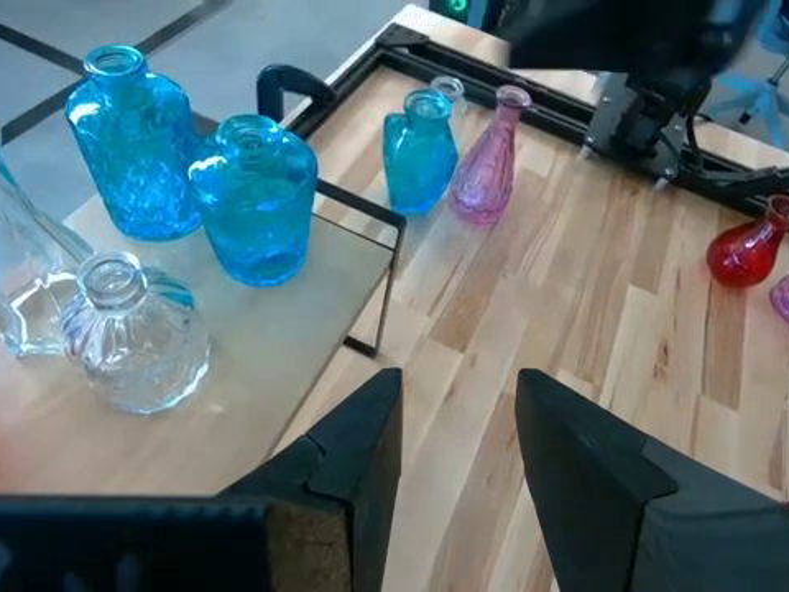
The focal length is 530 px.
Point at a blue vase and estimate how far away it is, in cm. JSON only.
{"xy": [129, 114], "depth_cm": 28.2}
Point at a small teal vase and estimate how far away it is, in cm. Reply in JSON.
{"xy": [421, 155], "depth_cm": 52.3}
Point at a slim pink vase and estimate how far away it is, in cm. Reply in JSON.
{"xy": [484, 181], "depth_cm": 57.1}
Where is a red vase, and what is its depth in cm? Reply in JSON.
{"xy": [742, 249], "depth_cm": 58.1}
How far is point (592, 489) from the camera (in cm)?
7.2
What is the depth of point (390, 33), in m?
0.769
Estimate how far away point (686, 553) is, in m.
0.052
